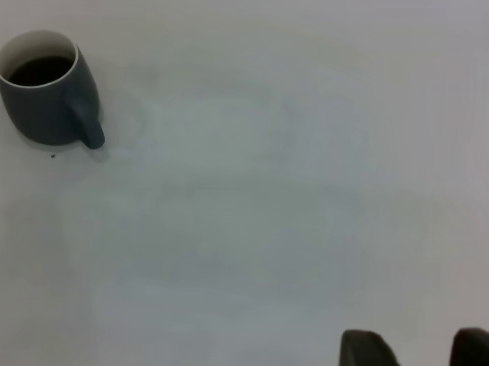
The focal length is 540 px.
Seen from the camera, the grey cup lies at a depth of 53.5 centimeters.
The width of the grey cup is 9.2 centimeters.
